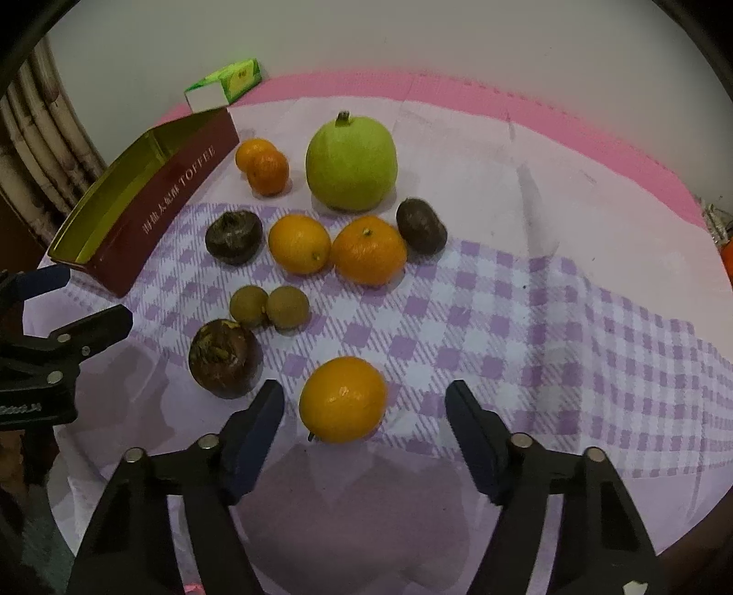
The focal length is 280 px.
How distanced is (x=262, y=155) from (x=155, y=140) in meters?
0.268

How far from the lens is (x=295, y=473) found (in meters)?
0.119

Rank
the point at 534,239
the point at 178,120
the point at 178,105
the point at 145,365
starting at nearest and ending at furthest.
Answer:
the point at 145,365
the point at 534,239
the point at 178,120
the point at 178,105

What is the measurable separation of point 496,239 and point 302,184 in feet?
0.517

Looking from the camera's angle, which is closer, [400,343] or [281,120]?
[400,343]

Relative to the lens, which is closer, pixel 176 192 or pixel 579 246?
pixel 579 246

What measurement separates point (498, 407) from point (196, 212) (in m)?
0.271

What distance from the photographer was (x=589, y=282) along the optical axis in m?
0.158

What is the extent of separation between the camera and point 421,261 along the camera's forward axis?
0.170 metres

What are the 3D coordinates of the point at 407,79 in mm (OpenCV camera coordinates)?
(68, -367, 333)

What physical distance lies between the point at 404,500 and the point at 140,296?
9.04 inches

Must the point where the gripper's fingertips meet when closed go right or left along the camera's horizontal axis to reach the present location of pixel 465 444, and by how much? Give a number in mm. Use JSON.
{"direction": "right", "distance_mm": 35}

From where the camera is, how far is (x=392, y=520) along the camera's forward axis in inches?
4.20

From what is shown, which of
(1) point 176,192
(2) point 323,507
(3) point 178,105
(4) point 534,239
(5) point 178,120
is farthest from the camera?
(3) point 178,105

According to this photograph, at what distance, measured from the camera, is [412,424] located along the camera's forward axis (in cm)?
12.8

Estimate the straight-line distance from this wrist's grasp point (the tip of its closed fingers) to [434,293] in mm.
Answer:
69

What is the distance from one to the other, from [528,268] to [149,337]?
266mm

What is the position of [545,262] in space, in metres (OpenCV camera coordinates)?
(0.121, -0.032, 0.157)

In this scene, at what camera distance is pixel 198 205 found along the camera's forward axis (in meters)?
0.213

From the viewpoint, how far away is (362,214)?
0.191 meters

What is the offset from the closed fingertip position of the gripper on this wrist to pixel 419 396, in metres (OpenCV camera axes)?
(0.027, 0.006, 0.005)

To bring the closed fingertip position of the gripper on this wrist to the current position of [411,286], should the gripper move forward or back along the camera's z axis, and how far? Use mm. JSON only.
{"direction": "forward", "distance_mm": 34}

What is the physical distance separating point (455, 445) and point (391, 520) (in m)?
0.049

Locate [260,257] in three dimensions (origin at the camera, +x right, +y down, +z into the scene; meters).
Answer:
(-0.071, -0.036, 0.181)

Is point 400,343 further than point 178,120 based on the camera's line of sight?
No

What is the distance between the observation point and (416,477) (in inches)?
4.57

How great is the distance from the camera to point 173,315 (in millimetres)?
163
